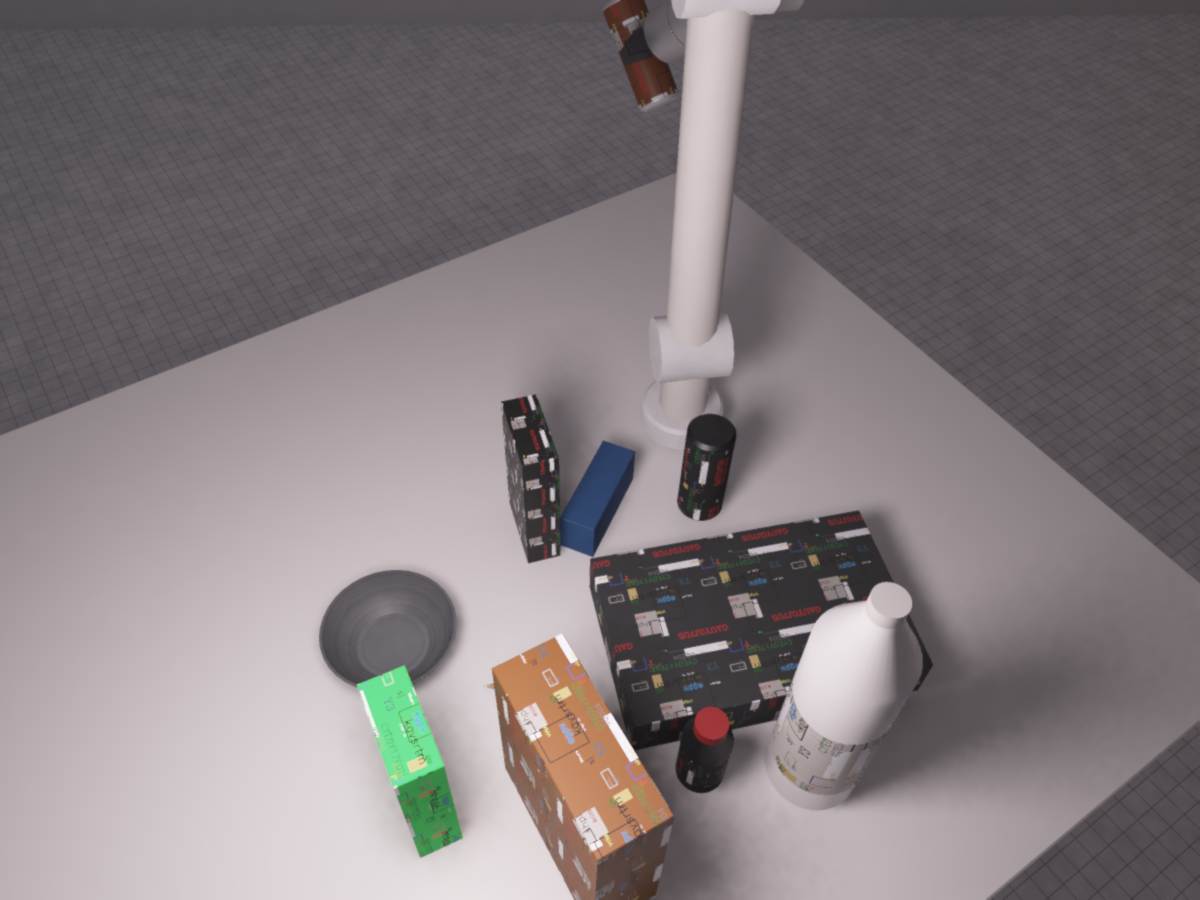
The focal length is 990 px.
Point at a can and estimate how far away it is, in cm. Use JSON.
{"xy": [644, 72], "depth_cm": 122.1}
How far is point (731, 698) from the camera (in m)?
0.934
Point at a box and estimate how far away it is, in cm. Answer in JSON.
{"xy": [411, 760], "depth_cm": 77.0}
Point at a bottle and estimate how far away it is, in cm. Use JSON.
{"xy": [704, 750], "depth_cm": 87.2}
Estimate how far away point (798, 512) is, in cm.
114.5
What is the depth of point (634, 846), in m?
0.715
